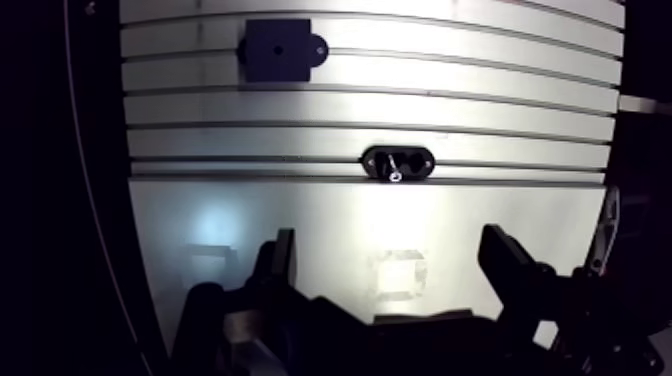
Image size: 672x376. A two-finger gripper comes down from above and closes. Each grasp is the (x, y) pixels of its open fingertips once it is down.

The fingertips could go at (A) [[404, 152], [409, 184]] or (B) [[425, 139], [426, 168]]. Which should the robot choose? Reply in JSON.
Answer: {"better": "A", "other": "slips"}

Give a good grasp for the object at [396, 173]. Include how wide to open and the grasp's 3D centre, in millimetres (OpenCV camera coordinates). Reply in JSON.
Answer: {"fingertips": [[403, 154], [404, 183]], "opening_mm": 42, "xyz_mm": [112, -31, 517]}

